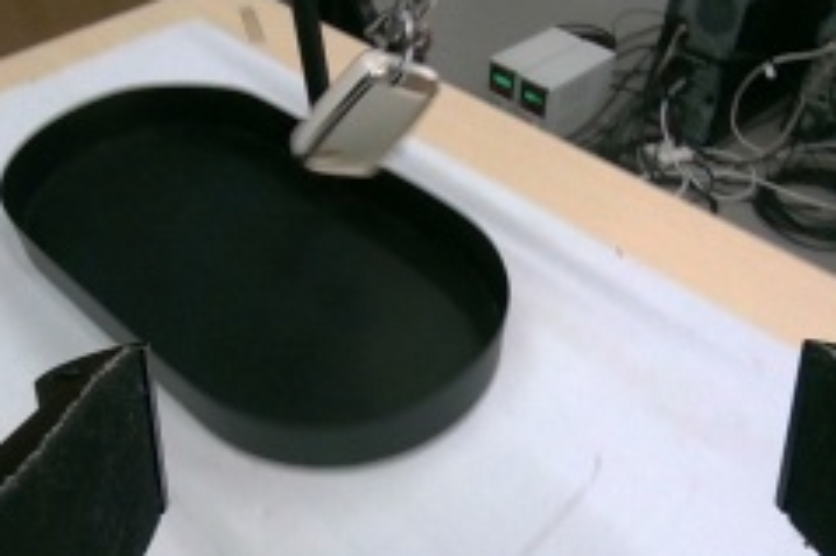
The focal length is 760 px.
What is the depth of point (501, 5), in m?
2.017
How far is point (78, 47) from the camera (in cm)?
58.8
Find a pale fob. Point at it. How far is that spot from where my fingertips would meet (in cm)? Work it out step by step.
Where the fingertips would meet: pixel (451, 396), depth ≈ 11.2 cm
Pale fob: pixel (369, 110), depth ≈ 27.2 cm
Forward = object depth − fingertip depth = 27.2 − 11.2 = 16.0 cm
Right of the fingertips ≈ -1.7 cm
Down from the fingertips ≈ -9.3 cm
Total distance = √(forward² + right² + down²) = √(16.0² + (-1.7)² + (-9.3)²) = 18.6 cm
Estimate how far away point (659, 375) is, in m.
0.330
